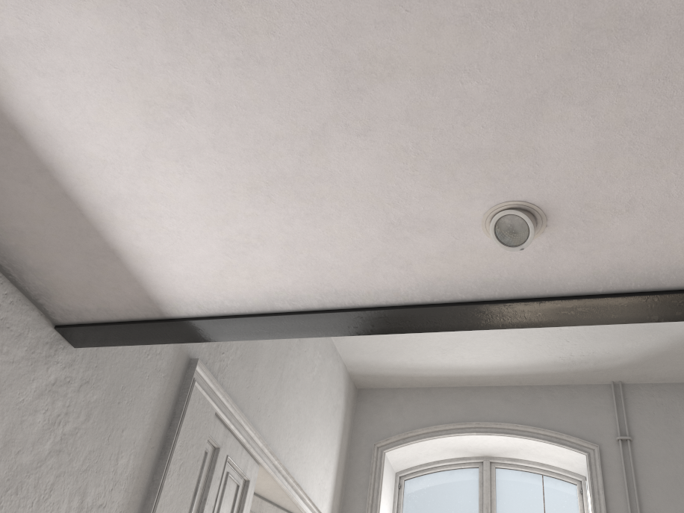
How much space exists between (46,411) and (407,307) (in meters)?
1.51

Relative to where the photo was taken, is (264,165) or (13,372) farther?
(13,372)

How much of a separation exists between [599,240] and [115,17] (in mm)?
1411

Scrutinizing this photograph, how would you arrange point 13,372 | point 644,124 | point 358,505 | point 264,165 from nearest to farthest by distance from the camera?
point 644,124
point 264,165
point 13,372
point 358,505

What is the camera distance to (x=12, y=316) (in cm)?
248

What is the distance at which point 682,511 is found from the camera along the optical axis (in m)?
5.24

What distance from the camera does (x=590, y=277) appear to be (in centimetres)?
203

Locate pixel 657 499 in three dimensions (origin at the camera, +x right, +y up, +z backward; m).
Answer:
(2.55, -1.97, -5.34)

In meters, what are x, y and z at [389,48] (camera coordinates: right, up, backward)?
(0.11, 0.47, -1.52)

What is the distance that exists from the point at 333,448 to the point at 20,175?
4479mm

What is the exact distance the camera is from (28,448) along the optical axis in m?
2.50

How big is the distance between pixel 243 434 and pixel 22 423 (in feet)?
6.27

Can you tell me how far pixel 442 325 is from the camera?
7.54 feet

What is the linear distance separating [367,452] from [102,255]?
457 centimetres

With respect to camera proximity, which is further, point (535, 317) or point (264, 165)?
point (535, 317)

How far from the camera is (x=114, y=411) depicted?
3.01 m

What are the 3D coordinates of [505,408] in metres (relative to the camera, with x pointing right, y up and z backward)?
(1.54, -1.43, -6.21)

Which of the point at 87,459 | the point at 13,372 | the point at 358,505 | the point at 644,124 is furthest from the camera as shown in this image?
the point at 358,505

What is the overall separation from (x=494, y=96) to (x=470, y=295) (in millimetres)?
779

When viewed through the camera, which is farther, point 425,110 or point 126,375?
point 126,375

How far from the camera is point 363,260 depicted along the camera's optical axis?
2110 millimetres

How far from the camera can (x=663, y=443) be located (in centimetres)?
562

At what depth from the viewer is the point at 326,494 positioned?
566 centimetres
